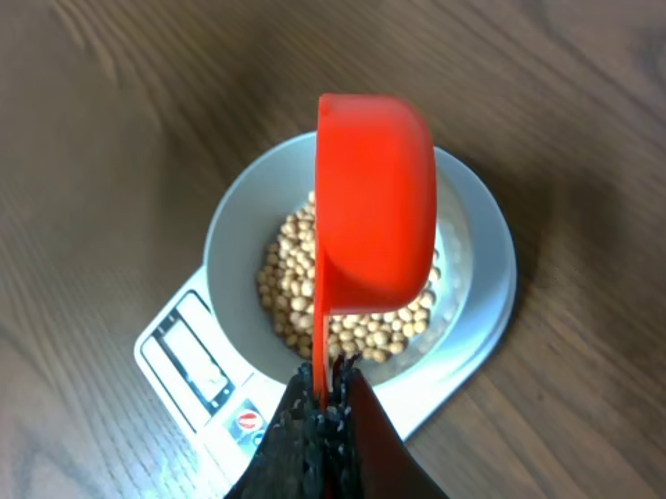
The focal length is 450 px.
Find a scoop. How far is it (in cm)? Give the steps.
Pixel: (376, 165)
Edge pixels: (317, 250), (432, 252)
Apparent size = √((432 - 317)² + (252 - 250)²) = 115 px
Real size ≈ 2.6 cm
Distance from the camera = focal length × real size / apparent size = 450 × 2.6 / 115 = 10.2 cm
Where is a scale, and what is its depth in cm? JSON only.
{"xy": [218, 395], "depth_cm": 26.2}
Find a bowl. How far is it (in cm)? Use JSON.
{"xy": [271, 187], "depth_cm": 23.0}
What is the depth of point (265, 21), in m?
0.353
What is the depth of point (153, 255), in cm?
32.2
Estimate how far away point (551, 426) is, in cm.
22.9
